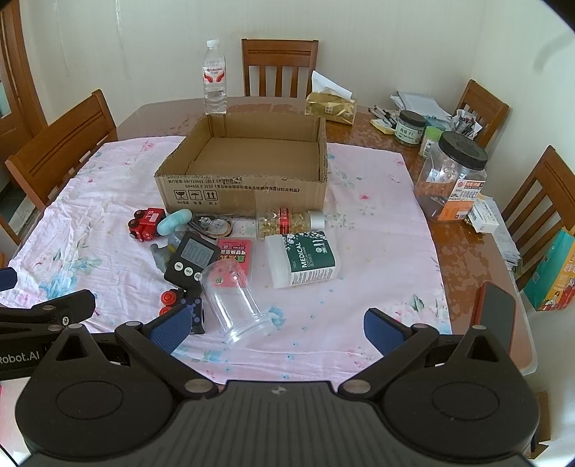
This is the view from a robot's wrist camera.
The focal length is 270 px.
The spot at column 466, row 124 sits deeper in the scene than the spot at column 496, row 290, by 11 cm.
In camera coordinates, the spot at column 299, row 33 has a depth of 103 cm.
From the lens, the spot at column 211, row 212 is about 40 cm away.
